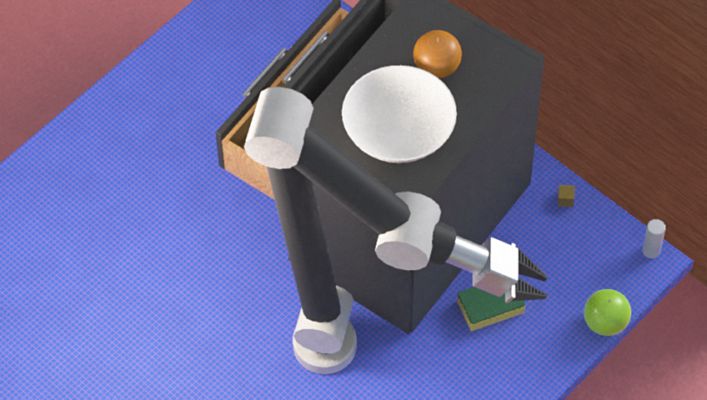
distance camera to the sponge near (486,307): 13 ft
the cylinder near (654,238) camera distance: 14 ft
distant one of the surface at (244,76), the surface at (393,167): The surface at (244,76)
distance camera to the surface at (607,328): 13 ft
the block near (566,196) distance from lens: 14 ft
